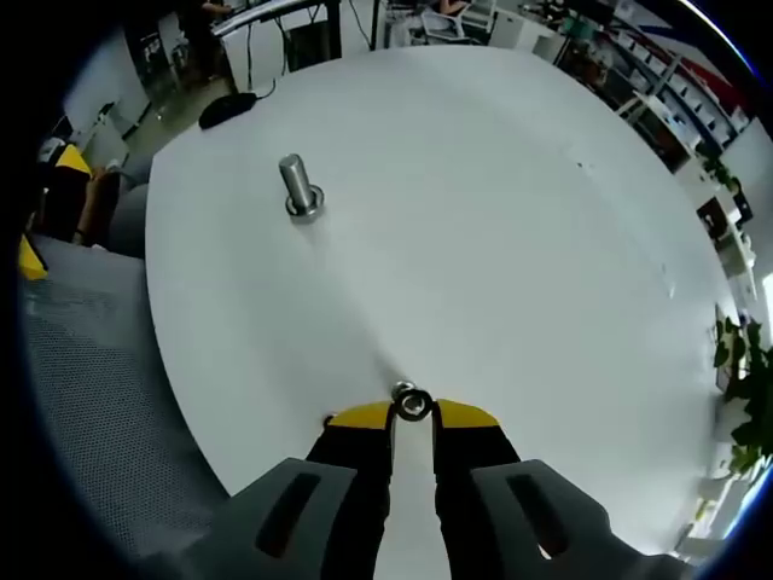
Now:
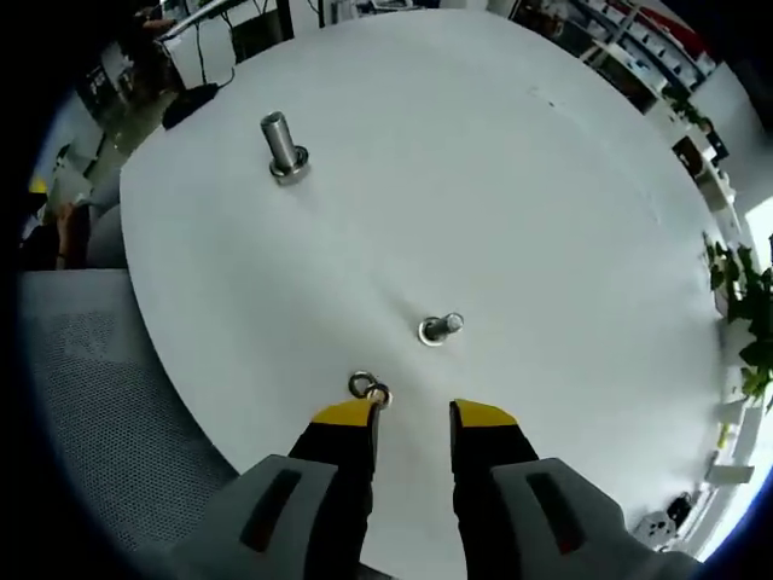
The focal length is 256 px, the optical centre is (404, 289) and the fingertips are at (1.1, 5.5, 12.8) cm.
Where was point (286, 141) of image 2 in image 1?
[303, 182]
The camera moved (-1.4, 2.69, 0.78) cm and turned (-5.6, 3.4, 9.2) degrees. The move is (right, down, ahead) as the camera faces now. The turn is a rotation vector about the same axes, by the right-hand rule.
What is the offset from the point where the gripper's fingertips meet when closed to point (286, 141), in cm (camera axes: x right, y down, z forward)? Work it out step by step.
Match in image 1: (303, 182)
Lens distortion: too large to triangulate
Estimated depth ~ 15.5 cm
Right of the camera ~ -8.9 cm
Down from the camera ~ -11.1 cm
Offset = (right, down, depth) - fingertips = (-8.9, -11.1, 15.5) - (1.1, 5.5, 12.8) = (-10.0, -16.6, 2.7) cm
Would closing now pinch that exact spot? no
